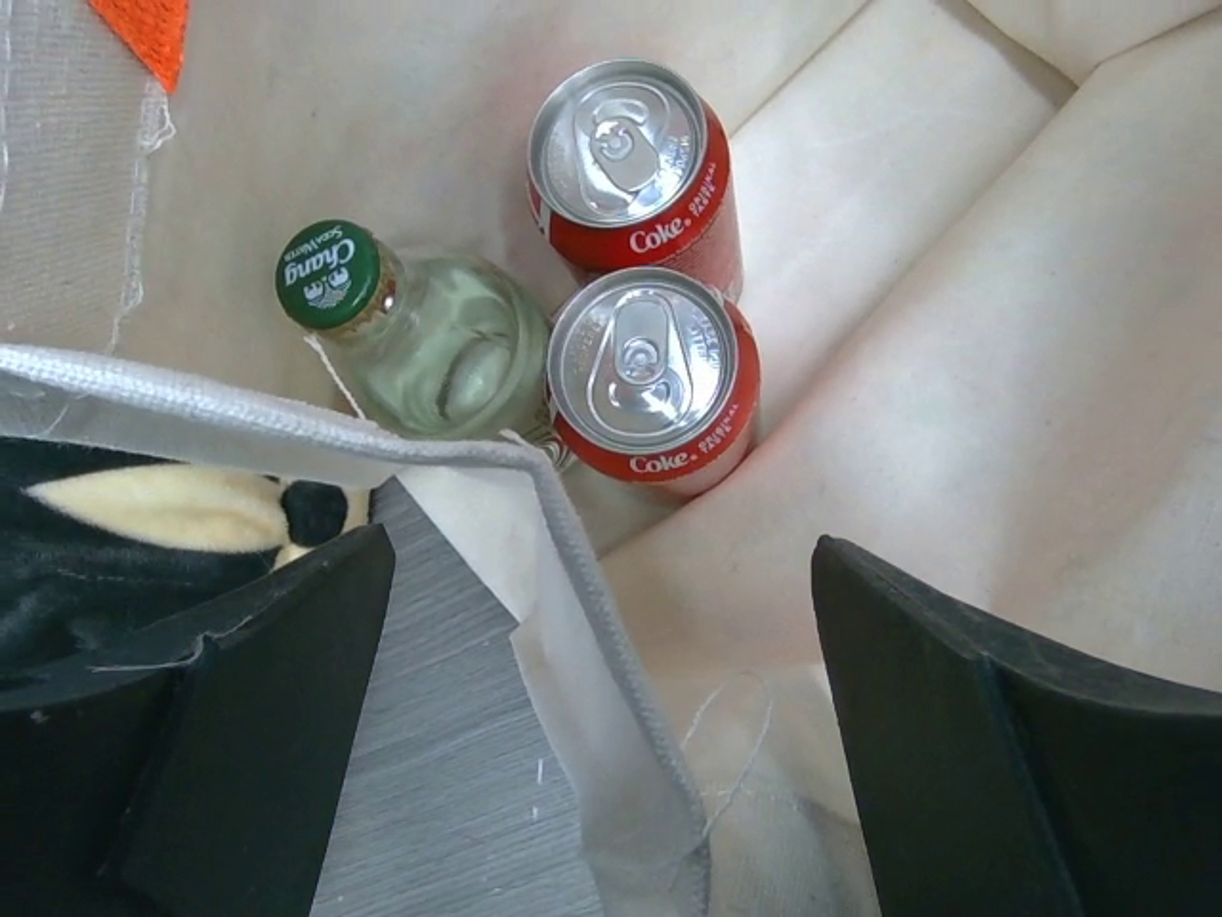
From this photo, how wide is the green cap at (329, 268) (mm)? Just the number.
26

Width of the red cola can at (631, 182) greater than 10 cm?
no

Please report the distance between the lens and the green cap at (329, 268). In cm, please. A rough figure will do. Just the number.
17

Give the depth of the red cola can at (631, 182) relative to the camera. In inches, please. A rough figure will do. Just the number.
8

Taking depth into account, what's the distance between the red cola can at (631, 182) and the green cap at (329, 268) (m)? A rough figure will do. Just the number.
0.09

